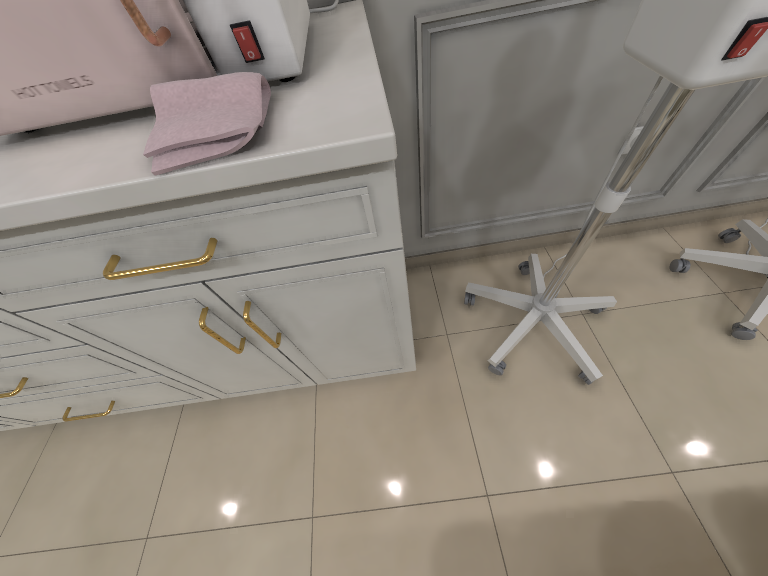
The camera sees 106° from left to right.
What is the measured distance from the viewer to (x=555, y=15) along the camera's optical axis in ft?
2.064

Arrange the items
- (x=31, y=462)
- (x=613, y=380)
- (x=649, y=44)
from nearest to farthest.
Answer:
(x=649, y=44), (x=613, y=380), (x=31, y=462)

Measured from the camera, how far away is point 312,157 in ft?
0.959

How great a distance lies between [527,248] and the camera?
4.133 ft

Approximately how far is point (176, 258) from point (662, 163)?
1.412 meters

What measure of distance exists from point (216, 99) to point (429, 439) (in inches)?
37.75

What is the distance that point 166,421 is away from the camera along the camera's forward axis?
1.046 m

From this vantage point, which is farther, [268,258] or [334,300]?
[334,300]

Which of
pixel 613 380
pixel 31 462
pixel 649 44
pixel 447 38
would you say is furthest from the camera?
pixel 31 462

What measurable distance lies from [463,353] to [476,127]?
72.6 cm

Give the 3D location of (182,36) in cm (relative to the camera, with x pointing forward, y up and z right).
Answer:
(31.2, 27.1, -21.7)

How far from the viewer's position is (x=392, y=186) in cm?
35.4

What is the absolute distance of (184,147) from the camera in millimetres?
294

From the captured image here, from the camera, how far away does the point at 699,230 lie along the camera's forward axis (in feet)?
3.973

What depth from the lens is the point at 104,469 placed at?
0.982 m

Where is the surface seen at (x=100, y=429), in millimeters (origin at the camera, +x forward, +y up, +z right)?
(1061, -518, -1037)

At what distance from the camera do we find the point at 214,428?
3.318 ft

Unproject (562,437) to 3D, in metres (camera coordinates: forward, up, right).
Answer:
(0.867, -0.447, 0.534)

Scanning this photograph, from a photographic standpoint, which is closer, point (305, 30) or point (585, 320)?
point (305, 30)

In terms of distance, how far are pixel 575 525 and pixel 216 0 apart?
1230mm

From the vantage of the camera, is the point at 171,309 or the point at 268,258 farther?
the point at 171,309

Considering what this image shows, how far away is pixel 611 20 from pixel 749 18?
0.470 meters

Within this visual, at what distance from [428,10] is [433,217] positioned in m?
0.573
